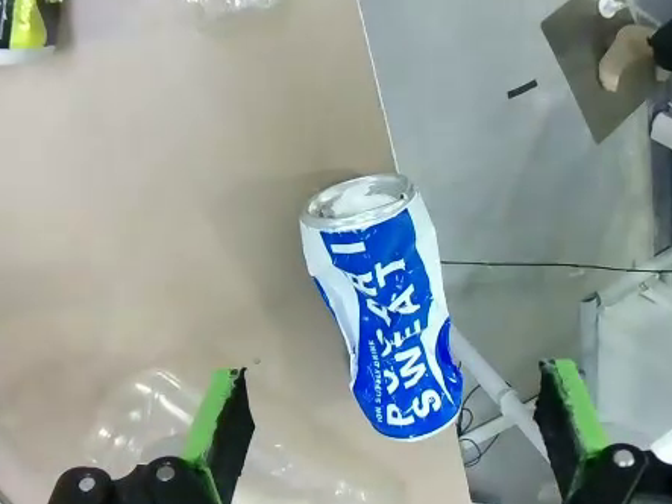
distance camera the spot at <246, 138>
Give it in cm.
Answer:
About 23.6 cm.
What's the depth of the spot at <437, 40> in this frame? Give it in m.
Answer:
About 1.104 m.
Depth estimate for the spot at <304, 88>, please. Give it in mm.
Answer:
About 235 mm.
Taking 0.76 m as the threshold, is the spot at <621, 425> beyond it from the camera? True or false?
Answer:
True.
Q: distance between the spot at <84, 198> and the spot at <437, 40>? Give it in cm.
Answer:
About 103.4 cm.
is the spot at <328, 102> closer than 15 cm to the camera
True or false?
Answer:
False.
